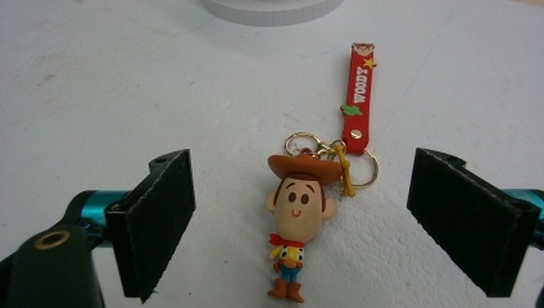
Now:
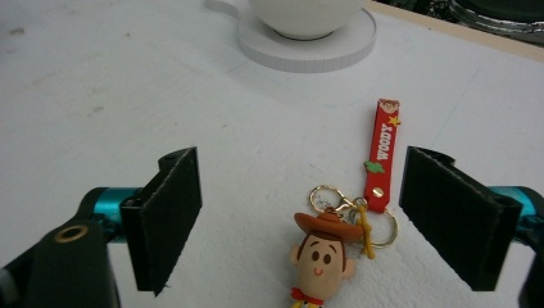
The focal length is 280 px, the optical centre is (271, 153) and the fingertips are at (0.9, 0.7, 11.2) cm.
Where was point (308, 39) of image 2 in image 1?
out of view
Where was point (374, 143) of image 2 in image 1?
[350, 87]
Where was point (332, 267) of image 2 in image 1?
[311, 207]
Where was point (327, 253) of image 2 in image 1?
[305, 193]
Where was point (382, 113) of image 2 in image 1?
[357, 56]
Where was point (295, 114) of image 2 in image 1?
[266, 67]
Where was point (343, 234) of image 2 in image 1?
[320, 173]
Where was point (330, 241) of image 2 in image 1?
[307, 181]
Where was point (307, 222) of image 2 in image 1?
[281, 164]
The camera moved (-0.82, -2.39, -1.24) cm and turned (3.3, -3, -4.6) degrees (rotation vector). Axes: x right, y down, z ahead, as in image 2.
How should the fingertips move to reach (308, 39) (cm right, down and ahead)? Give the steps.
In image 1: out of view, so can't triangulate
Estimated depth ≈ 30.3 cm
Right of the camera ≈ 4.0 cm
Down from the camera ≈ -12.5 cm
From the fingertips = (right, down, depth) − fingertips = (4.0, -12.5, 30.3) − (0.9, 0.7, 11.2) = (3.1, -13.2, 19.1) cm
Between the fingers? no
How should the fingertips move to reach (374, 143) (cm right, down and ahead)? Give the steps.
In image 1: (350, 87)
Lens distortion: small
Corrected for the turn = (350, 87) rotated by (-3.3, 3, 4.6) degrees = (370, 110)
Shift in y = 110 − 143 = -33 px
Pixels from centre = 110 − 153 = -43 px
Depth = (focal length × move down − pixels from centre × move ahead) ÷ shift = (280 × (-2.39) − (-43) × (-1.24)) ÷ (-33) = (-669.2 − 53.32) ÷ (-33) = -722.52 ÷ (-33) = 21.9 cm
Right of the camera = (x − centre x) × depth ÷ focal length = (374 − 271) × 21.9 ÷ 280 = 8.1 cm
Down from the camera = (y − centre y) × depth ÷ focal length = (143 − 153) × 21.9 ÷ 280 = -0.8 cm
From the fingertips = (right, down, depth) − fingertips = (8.1, -0.8, 21.9) − (0.9, 0.7, 11.2) = (7.2, -1.5, 10.7) cm
Between the fingers? no
